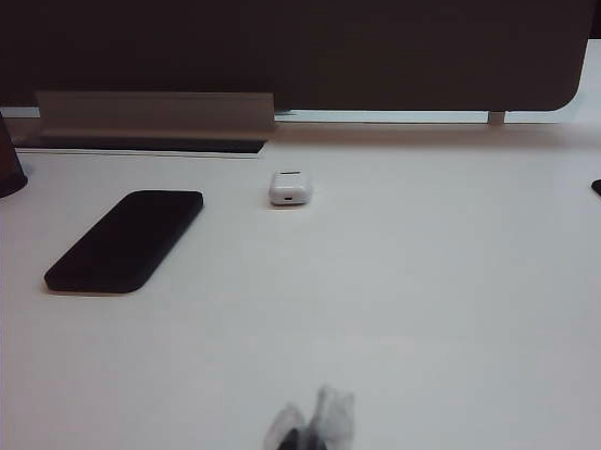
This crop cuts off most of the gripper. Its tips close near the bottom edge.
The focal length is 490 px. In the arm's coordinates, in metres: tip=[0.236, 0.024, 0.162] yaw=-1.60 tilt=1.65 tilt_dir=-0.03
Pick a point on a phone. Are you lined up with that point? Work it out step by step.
Phone: pixel (116, 257)
Where the gripper would land if lowered straight down: below the picture
Gap right in the picture: about -0.199 m
Gap up in the picture: about 0.296 m
Picture right, in the arm's axes = (cos(yaw), sin(yaw)) = (cos(-1.60), sin(-1.60)) = (-0.029, -1.000)
Picture up, in the arm's axes = (-sin(yaw), cos(yaw)) = (1.000, -0.029)
Move = gap right * picture right + gap up * picture up = -0.199 * (-0.029, -1.000) + 0.296 * (1.000, -0.029) = (0.302, 0.190) m
New position = tip + move = (0.236, 0.024) + (0.302, 0.190) = (0.538, 0.214) m
Length of the move = sqrt(0.302^2 + 0.190^2) = 0.357 m
Lined up (within 0.02 m)? 0.357 >= 0.02, so no
